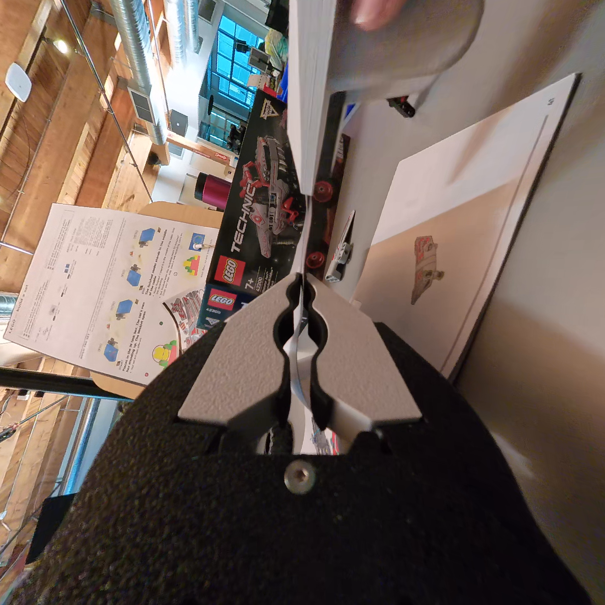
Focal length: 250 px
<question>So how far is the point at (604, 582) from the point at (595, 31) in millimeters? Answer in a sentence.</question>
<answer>They're about 214 millimetres apart.</answer>
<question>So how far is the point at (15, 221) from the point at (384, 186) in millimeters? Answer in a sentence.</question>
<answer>They're about 4970 millimetres apart.</answer>
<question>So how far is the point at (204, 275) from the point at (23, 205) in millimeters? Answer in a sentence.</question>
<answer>They're about 4716 millimetres apart.</answer>
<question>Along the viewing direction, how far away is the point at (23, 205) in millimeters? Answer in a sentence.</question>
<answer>It's roughly 3339 millimetres from the lens.</answer>
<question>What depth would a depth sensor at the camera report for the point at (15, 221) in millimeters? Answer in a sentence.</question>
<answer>That's 3299 millimetres.</answer>
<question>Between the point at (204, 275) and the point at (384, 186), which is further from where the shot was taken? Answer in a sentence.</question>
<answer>The point at (204, 275) is further away.</answer>
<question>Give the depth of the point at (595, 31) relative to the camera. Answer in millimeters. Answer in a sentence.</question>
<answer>It's about 114 millimetres away.</answer>
